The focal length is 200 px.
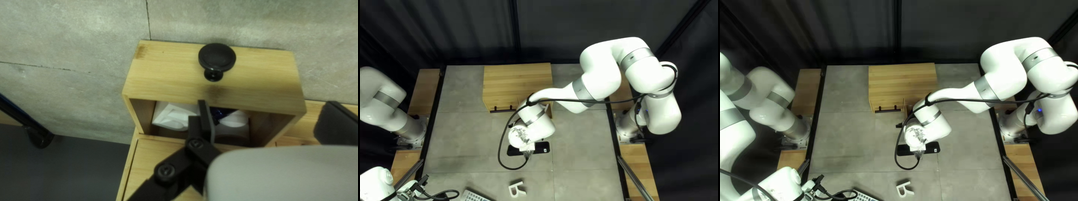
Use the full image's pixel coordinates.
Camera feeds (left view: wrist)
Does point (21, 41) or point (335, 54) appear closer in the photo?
point (335, 54)

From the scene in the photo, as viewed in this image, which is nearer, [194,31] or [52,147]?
[194,31]

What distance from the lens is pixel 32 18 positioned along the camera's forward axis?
0.699 feet

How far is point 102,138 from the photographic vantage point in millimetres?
531

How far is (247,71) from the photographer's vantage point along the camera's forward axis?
0.184 metres

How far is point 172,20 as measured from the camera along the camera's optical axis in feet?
0.631

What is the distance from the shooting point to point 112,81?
0.296m

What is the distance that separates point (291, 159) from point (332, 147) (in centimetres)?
2.1

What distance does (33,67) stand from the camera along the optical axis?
292 millimetres

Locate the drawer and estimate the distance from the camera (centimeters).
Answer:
(167, 74), 18.4 centimeters

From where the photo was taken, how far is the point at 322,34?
0.605 ft

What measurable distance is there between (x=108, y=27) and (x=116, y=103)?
169 millimetres

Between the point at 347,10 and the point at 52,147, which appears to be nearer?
the point at 347,10

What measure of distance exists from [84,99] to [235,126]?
261 mm

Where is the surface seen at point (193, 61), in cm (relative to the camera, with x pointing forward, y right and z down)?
(19.2, 1.4, -3.8)

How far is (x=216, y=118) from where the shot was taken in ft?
0.876

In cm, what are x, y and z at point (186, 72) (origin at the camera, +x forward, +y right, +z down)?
(18.5, 0.6, -2.6)

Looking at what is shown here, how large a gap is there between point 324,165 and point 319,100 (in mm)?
238
